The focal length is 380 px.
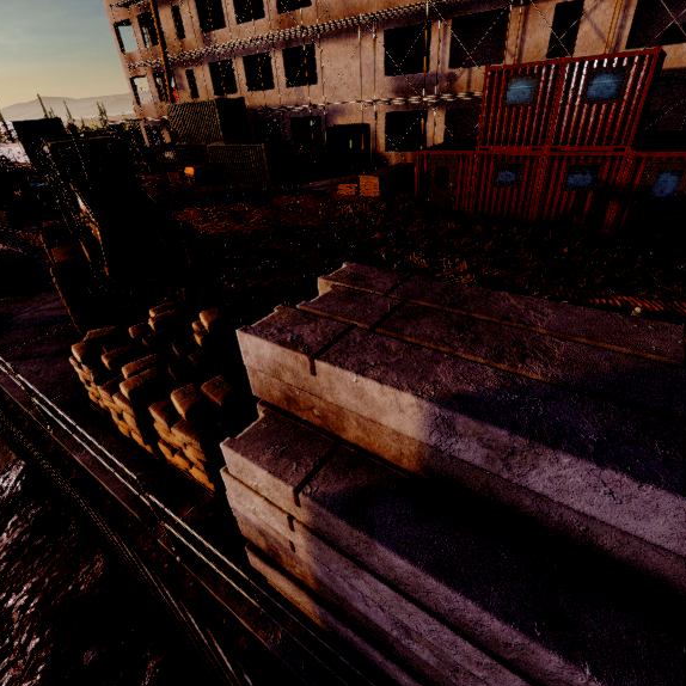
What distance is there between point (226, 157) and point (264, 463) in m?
28.2

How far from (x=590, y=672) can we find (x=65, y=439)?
7.67 m

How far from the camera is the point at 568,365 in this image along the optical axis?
8.73ft

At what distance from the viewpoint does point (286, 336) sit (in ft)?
10.6

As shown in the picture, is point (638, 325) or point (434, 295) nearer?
point (638, 325)

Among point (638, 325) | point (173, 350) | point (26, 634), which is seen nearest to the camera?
point (638, 325)

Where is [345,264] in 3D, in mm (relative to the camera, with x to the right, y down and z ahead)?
(32, -917, 4529)

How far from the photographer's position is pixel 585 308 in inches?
130

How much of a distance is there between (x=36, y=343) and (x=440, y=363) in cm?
1084

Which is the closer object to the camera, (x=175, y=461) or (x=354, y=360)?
(x=354, y=360)

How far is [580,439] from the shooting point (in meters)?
2.11

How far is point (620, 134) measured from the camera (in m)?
12.2

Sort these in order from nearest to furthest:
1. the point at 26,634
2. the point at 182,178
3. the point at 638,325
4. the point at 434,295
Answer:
the point at 638,325, the point at 434,295, the point at 26,634, the point at 182,178

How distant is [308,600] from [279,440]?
1.69 metres

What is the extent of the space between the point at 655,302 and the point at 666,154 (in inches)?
232

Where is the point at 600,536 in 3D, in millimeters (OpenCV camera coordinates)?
(1444, 1088, 2160)

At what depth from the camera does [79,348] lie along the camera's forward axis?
21.5 ft

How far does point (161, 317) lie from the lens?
7352 millimetres

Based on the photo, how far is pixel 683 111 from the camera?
875 inches

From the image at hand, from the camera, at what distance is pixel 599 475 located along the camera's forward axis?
1.97 metres

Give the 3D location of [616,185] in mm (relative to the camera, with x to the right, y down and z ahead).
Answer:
(9050, -5188, 12835)

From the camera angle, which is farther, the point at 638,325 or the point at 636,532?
the point at 638,325

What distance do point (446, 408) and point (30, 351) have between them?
10.7 m
